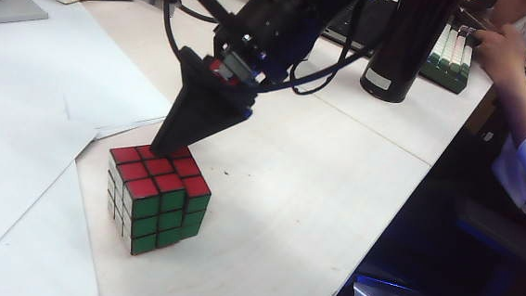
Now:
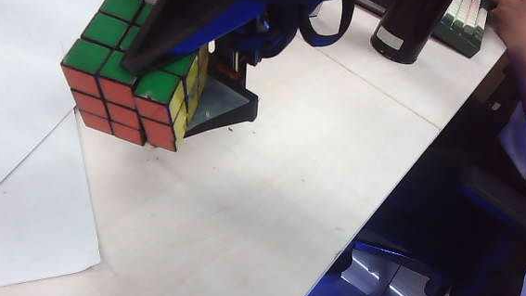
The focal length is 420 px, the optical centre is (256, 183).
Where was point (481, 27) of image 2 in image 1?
[467, 64]
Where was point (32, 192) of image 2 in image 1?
[34, 243]
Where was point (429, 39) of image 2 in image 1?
[417, 77]
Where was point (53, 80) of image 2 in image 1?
[55, 132]
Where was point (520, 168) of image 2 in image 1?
[515, 198]
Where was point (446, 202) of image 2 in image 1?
[443, 234]
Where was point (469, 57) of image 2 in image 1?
[457, 93]
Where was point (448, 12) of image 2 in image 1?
[434, 51]
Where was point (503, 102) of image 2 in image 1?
[495, 132]
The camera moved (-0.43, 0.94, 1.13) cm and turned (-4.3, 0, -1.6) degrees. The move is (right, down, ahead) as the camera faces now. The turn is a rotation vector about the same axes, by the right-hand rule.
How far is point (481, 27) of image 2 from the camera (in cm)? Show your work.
Match in image 1: (467, 64)
Lens distortion: small
Corrected for the turn = (467, 64) rotated by (4.3, 0, 1.6) degrees = (476, 35)
Disparity in y = 35 - 27 = 8 px, too small to triangulate
Depth by eye ≈ 73.3 cm
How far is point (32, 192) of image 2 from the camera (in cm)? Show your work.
Match in image 1: (34, 243)
Lens distortion: small
Corrected for the turn = (34, 243) rotated by (4.3, 0, 1.6) degrees = (34, 205)
Disparity in y = 205 - 192 = 13 px
Pixels from centre = 205 - 183 = 22 px
Depth = (focal length × move down - pixels from centre × move ahead) / disparity = (420 × 0.94 - 22 × 1.13) / 13 = (394.8 - 24.86) / 13 = 369.94 / 13 = 28.5 cm
